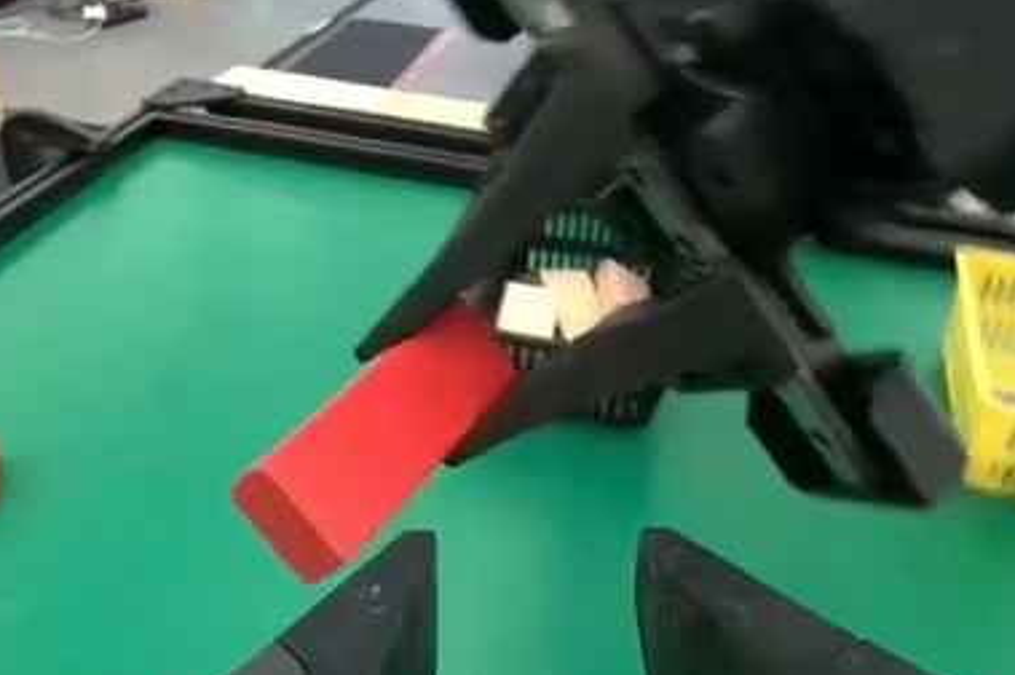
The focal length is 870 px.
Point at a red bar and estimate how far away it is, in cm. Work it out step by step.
Pixel: (365, 454)
Endpoints: (342, 393), (422, 483)
Size in the image = sqrt((422 - 342)^2 + (483 - 393)^2) = 120 px
Actual size ≈ 2.4 cm
Depth = focal length * actual size / size in the image = 870 * 2.4 / 120 = 17.4 cm
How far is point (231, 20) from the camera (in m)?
3.634
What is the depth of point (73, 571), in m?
0.345
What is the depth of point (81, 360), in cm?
45.2
